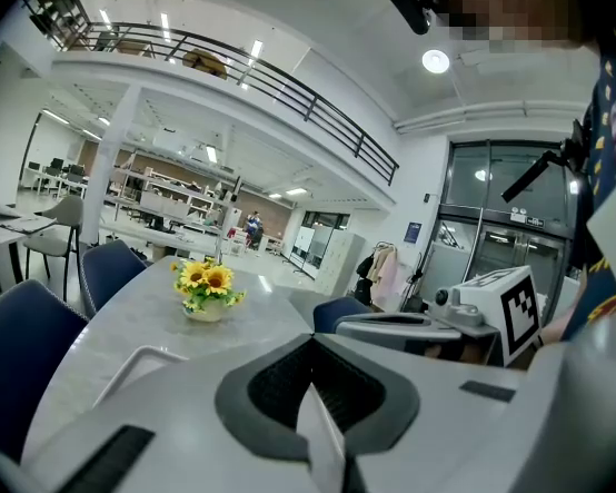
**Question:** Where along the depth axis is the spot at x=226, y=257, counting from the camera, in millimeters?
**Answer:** roughly 4433 millimeters

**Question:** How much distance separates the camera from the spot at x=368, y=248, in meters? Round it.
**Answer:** roughly 4.12 meters

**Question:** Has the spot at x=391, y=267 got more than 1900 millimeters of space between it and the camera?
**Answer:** yes

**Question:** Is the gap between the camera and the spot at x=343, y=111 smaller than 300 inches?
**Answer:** yes

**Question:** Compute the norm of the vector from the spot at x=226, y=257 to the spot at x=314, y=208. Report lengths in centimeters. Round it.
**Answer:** roughly 339 centimeters

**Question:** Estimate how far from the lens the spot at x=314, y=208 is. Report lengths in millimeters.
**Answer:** roughly 5987 millimeters

